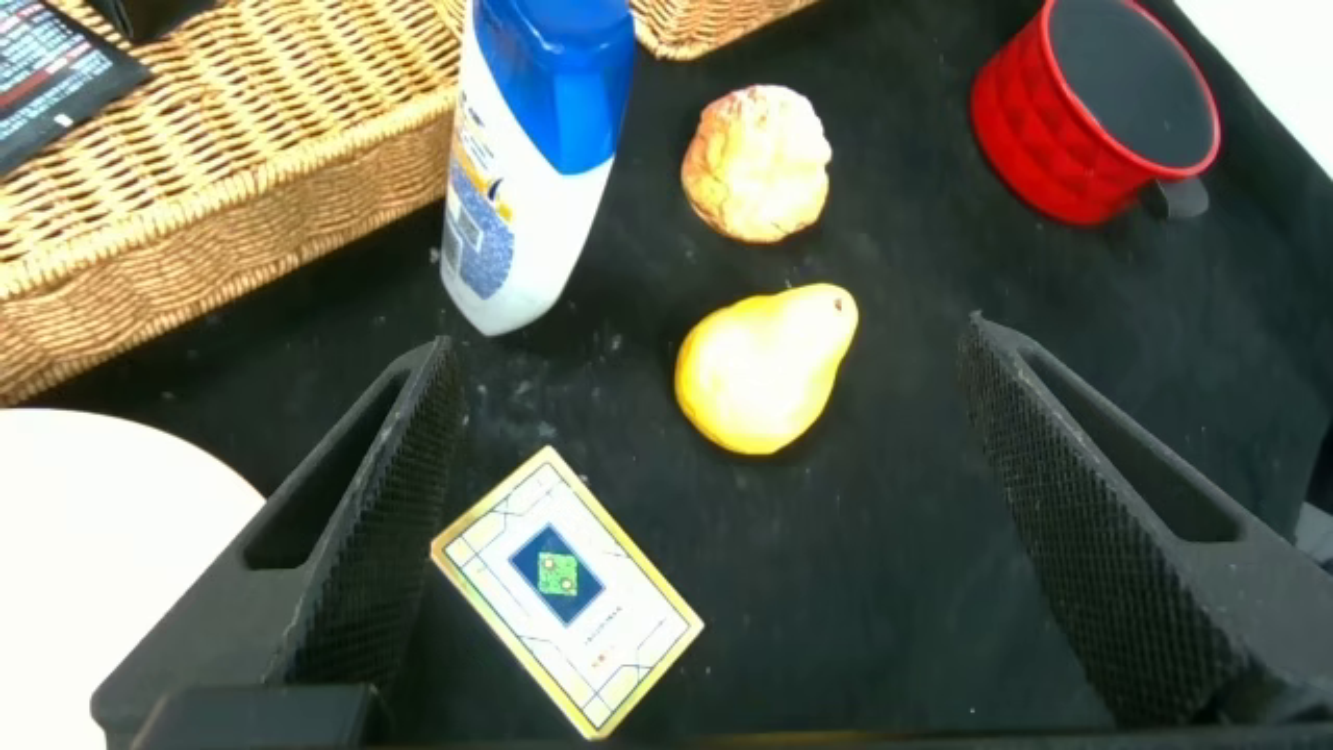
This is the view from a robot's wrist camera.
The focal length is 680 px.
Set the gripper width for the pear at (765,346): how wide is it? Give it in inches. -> Around 2.5 inches.
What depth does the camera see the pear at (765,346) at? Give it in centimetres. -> Around 27.6 centimetres.
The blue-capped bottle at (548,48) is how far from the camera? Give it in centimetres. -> Around 15.6 centimetres.
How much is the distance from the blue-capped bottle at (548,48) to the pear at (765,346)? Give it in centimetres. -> Around 15.4 centimetres.
